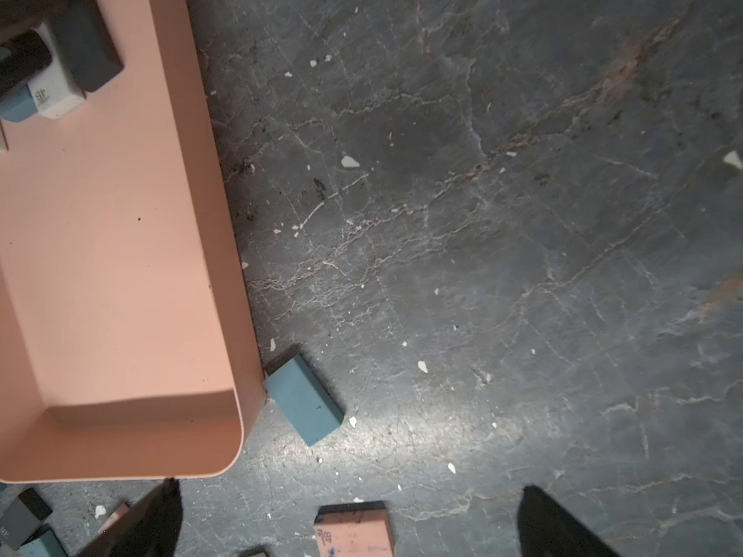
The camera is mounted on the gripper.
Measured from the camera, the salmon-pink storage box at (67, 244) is 0.213 m away.
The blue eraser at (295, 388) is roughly 0.027 m across.
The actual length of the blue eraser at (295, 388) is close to 0.044 m.
